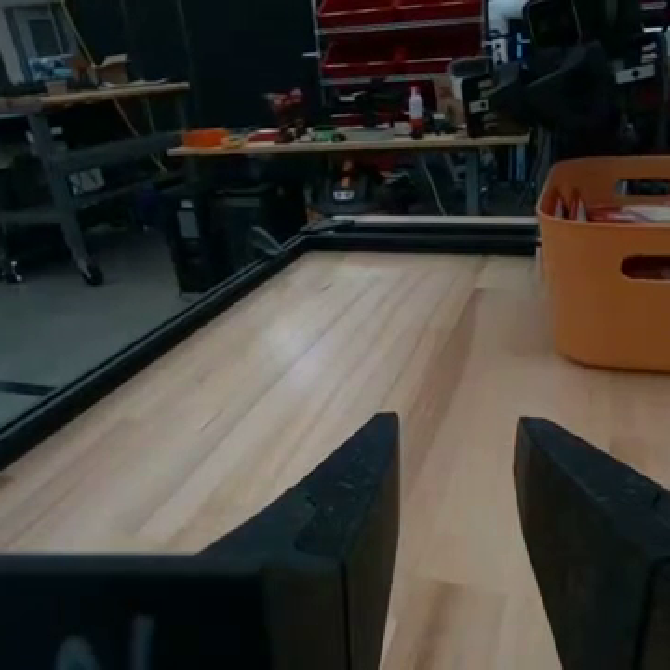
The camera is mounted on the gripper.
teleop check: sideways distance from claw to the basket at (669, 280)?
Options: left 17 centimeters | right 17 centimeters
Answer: right 17 centimeters
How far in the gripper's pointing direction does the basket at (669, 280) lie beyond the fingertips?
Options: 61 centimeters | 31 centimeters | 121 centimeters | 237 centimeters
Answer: 31 centimeters
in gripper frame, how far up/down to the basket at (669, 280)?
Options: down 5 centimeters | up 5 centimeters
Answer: down 5 centimeters
